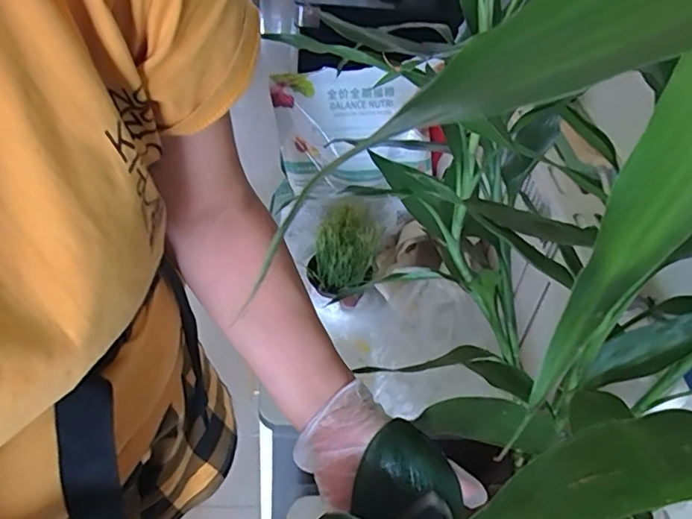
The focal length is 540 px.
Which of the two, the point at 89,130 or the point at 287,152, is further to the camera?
the point at 287,152

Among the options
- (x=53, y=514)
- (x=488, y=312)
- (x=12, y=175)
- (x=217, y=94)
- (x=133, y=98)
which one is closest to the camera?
(x=12, y=175)

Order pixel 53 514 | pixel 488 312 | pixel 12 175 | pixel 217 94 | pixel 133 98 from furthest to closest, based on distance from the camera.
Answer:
1. pixel 488 312
2. pixel 53 514
3. pixel 217 94
4. pixel 133 98
5. pixel 12 175

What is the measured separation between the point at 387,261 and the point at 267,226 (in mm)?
366

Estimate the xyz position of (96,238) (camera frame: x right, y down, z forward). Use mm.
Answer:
(-117, -10, 255)

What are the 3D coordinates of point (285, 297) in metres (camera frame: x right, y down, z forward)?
(-0.049, 0.030, 0.435)

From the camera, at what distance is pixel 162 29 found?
25.8 centimetres

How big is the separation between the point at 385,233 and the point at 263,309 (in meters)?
0.37

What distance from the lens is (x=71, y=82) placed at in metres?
0.23

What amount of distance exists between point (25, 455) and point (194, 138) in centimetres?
21.0

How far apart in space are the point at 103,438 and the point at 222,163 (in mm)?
191

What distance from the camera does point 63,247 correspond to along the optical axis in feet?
0.80

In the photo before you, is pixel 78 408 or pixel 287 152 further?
pixel 287 152

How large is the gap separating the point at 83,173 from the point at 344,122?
0.46 m

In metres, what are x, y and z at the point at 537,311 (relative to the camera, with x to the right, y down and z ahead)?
(0.242, 0.066, 0.689)

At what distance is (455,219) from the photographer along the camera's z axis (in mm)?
454

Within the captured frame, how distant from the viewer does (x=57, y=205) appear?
0.24 meters

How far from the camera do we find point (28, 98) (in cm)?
21.6

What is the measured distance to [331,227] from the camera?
0.68m

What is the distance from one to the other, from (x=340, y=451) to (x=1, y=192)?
0.967 ft

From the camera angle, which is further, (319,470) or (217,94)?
(319,470)

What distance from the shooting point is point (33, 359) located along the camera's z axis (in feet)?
0.81

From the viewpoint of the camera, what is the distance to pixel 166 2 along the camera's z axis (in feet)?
0.82
